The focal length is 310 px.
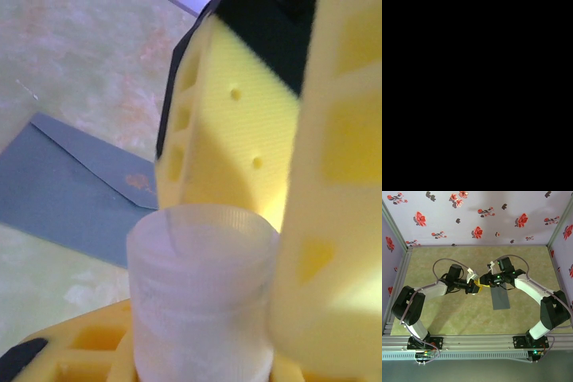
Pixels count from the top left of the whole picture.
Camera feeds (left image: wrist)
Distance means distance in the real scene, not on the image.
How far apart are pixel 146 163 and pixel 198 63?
0.734 feet

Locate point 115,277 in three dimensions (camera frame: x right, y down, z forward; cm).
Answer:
(-5.4, 6.2, 22.4)

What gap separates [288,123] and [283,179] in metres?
0.015

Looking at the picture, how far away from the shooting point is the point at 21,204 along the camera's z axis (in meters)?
0.225

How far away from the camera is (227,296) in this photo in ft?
0.140

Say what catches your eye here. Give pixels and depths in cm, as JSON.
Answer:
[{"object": "envelope", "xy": [65, 192], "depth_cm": 24.5}, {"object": "white stick", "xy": [199, 295], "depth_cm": 4.2}]

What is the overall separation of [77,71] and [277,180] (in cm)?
31.5

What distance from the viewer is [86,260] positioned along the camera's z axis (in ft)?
0.731

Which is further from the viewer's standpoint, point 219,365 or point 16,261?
point 16,261

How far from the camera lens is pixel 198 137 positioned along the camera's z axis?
0.072m

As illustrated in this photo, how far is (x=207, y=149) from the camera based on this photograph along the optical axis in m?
0.074

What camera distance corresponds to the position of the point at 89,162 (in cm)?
27.0

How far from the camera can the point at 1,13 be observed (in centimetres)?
33.4

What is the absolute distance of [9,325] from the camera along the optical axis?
182 mm

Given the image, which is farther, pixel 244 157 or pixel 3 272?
pixel 3 272

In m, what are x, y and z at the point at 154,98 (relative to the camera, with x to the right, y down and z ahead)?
(-0.042, -0.108, 0.364)

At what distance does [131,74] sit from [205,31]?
322 millimetres

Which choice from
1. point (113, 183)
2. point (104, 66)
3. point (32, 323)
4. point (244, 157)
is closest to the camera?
point (244, 157)
